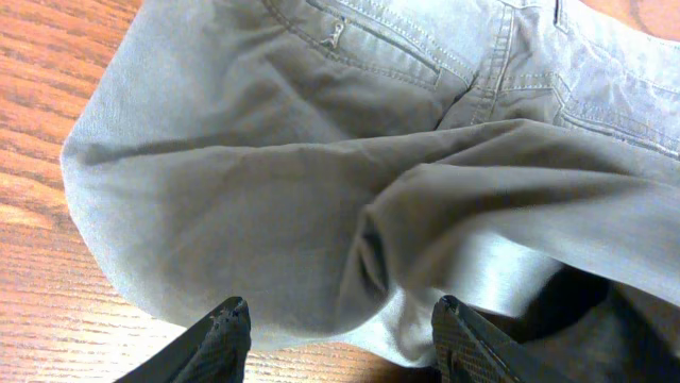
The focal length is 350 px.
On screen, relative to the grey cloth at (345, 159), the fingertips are lower.
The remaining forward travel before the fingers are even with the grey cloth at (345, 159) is 10.7 centimeters.
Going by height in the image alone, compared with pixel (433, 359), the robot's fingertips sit higher.
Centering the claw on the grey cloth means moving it 0.2 centimeters to the right and 0.5 centimeters up.
